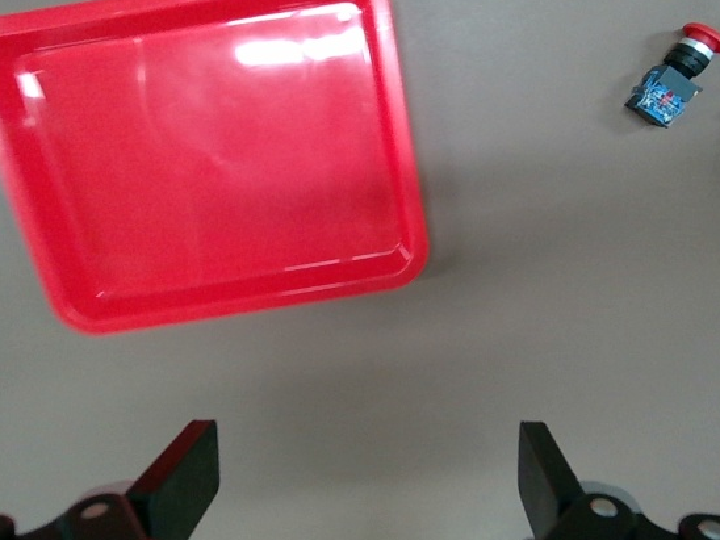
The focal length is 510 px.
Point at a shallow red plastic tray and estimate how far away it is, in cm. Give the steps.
Location: (201, 147)
Opposite edges: (3, 182), (406, 117)
Size in pixels = √((406 - 3)² + (182 - 117)²) = 408 px
Actual size ≈ 32.8 cm
Distance = focal length · actual size / size in pixels = 510 · 32.8 / 408 = 41.0 cm
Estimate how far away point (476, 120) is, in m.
0.434
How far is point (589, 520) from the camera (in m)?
0.100
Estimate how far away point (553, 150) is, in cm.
44.3
